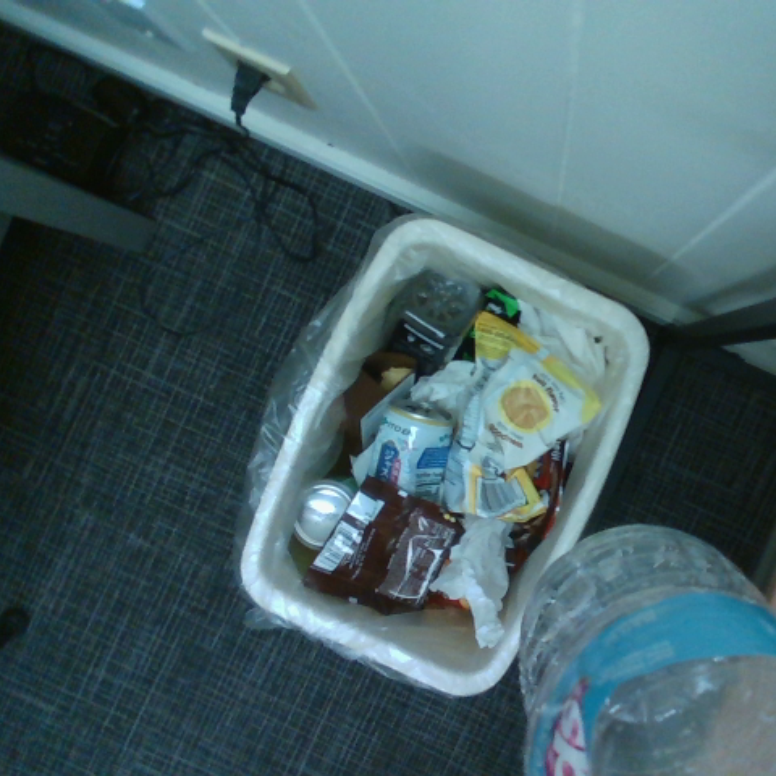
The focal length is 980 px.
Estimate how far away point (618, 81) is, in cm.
40.9
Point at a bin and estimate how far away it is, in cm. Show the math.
Pixel: (427, 647)
Endpoints: (353, 656), (533, 264)
Span in pixels = √((533 − 353)² + (656 − 264)²) = 431 px
Physical span ≈ 32.0 cm
Depth = focal length × physical span ÷ span in pixels = 980 × 32.0 ÷ 431 = 72.8 cm
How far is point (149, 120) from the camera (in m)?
1.038
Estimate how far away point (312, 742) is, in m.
1.106
